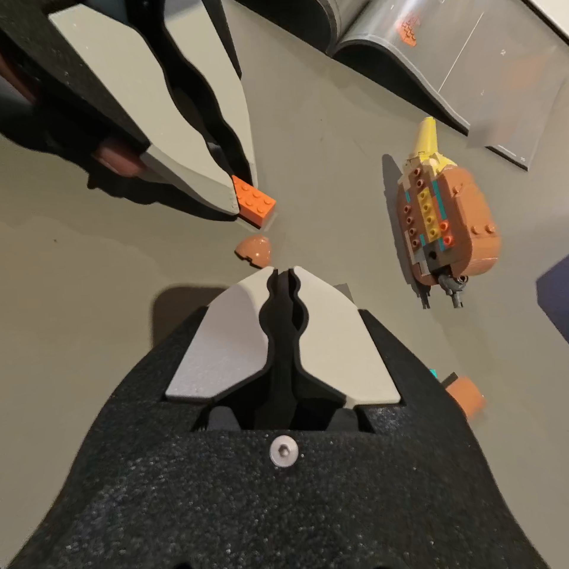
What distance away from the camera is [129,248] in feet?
0.48

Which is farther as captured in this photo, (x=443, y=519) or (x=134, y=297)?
(x=134, y=297)

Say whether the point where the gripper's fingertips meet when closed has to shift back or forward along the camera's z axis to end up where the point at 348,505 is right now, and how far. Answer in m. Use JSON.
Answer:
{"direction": "back", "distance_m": 0.102}

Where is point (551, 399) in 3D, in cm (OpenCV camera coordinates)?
(17.1, 7.4, 15.3)

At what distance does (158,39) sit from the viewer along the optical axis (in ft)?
0.34

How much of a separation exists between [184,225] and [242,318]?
9.3 centimetres

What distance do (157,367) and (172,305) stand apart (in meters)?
0.08

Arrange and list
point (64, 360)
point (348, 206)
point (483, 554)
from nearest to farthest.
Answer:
point (483, 554) < point (64, 360) < point (348, 206)

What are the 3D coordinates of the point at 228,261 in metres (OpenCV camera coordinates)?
(-0.036, -0.014, 0.150)

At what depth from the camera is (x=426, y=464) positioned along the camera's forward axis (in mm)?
49

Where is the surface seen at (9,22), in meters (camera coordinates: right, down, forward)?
(-0.079, -0.076, 0.069)

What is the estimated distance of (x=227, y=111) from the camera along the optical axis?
0.12m

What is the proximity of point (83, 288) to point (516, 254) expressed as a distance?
0.949 ft

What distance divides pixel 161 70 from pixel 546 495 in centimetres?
29.7

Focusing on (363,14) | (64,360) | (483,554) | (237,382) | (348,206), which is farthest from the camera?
(363,14)

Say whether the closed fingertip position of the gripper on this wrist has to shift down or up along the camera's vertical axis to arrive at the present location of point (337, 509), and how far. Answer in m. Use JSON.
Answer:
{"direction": "down", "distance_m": 0.048}

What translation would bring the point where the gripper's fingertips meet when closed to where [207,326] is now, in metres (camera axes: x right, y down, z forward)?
(-0.027, 0.023, -0.059)

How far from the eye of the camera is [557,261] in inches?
6.97

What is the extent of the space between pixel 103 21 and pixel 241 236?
0.330 ft

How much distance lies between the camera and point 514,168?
0.631 feet

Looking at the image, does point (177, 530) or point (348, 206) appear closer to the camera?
point (177, 530)

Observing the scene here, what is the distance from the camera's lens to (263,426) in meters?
0.13

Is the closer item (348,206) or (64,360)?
(64,360)

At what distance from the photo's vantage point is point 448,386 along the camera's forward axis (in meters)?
0.14

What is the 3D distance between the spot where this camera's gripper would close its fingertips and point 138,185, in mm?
110

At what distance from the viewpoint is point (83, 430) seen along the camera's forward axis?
0.12 meters

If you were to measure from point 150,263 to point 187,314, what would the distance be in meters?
0.04
